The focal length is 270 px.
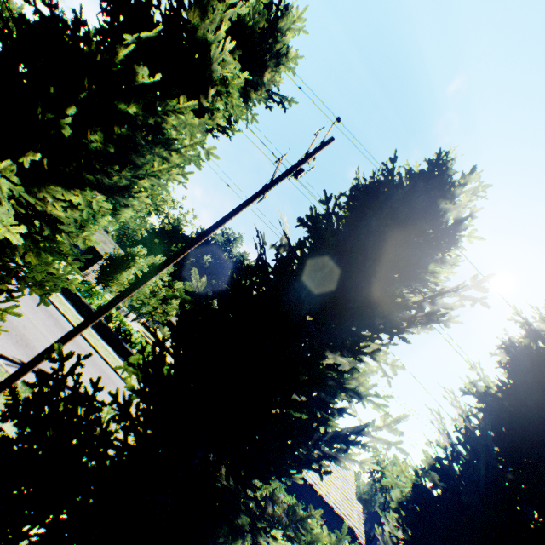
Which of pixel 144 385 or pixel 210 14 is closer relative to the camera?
pixel 144 385

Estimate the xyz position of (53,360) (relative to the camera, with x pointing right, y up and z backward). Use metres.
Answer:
(-2.90, -1.17, -3.61)

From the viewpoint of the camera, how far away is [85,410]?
3.67 meters

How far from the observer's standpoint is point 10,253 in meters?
4.67

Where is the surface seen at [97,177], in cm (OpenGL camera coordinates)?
(-327, 178, -510)

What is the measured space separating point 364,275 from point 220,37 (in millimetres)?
4664

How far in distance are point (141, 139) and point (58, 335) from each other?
12.1 m

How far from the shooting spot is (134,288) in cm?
666

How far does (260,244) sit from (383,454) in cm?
6935

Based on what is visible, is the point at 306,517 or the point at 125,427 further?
the point at 125,427

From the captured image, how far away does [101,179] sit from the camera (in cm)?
532

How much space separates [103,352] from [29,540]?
13087mm

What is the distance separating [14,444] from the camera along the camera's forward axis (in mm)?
2756

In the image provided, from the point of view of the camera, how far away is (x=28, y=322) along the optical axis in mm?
11188

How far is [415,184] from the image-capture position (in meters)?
5.56

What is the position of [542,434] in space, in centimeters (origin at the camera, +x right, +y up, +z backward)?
(528, -318, -534)

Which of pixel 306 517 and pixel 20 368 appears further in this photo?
pixel 20 368

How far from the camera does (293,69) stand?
625 cm

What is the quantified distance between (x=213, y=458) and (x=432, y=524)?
13.7ft

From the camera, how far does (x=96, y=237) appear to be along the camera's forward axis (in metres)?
35.6

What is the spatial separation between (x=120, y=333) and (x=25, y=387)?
60.0 ft

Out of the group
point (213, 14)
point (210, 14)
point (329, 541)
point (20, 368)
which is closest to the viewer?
point (329, 541)

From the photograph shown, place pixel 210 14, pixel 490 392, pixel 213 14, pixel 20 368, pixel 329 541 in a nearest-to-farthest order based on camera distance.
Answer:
pixel 329 541, pixel 210 14, pixel 213 14, pixel 20 368, pixel 490 392
